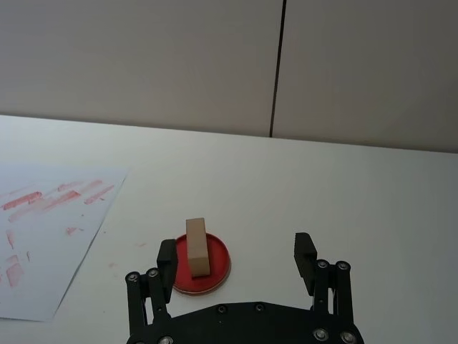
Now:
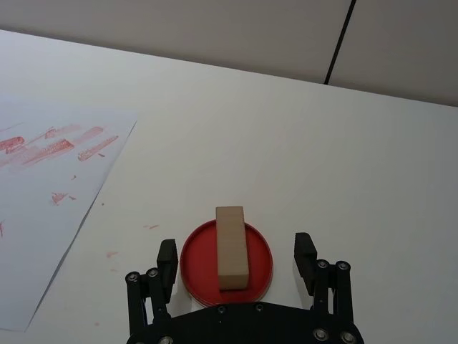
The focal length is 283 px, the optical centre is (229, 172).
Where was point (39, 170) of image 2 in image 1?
[54, 213]
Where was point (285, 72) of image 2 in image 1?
[238, 131]
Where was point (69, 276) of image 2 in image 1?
[82, 282]
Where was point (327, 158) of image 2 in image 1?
[269, 187]
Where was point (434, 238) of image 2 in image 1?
[344, 232]
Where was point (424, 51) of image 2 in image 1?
[327, 110]
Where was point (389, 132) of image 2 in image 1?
[313, 166]
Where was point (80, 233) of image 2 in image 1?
[89, 253]
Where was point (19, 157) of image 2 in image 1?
[38, 205]
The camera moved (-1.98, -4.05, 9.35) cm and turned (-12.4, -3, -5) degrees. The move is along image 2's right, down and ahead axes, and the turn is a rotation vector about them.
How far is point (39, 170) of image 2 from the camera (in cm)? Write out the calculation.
Same point in image 1: (54, 213)
Lens distortion: small
With the camera's turn undone = (54, 213) rotated by (12.4, 3, 5) degrees = (74, 137)
Parallax in x = 74 - 39 = 35 px
Pixels from centre = 74 - 229 = -155 px
Depth = (focal length · move right - pixels from centre · move ahead) / parallax = (283 · (-1.98) - (-155) · 9.35) / 35 = (-560.34 - (-1449.25)) / 35 = 888.91 / 35 = 25.4 cm
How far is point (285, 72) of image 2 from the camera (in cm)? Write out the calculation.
Same point in image 1: (238, 131)
Lens distortion: small
With the camera's turn undone = (238, 131) rotated by (12.4, 3, 5) degrees = (260, 67)
Parallax in x = 260 - 285 = -25 px
Pixels from centre = 260 - 229 = 31 px
Depth = (focal length · move right - pixels from centre · move ahead) / parallax = (283 · (-1.98) - 31 · 9.35) / (-25) = (-560.34 - 289.85) / (-25) = -850.19 / (-25) = 34.0 cm
